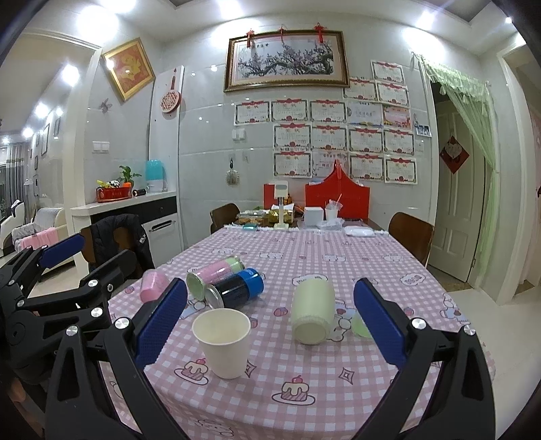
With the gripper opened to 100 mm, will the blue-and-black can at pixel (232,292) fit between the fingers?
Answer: yes
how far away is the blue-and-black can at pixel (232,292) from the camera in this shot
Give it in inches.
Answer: I'd estimate 15 in.
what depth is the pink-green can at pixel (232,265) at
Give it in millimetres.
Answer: Approximately 473 mm.
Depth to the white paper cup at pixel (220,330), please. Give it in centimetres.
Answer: Roughly 26 cm.
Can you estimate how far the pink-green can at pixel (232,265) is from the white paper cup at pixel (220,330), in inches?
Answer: approx 9 in
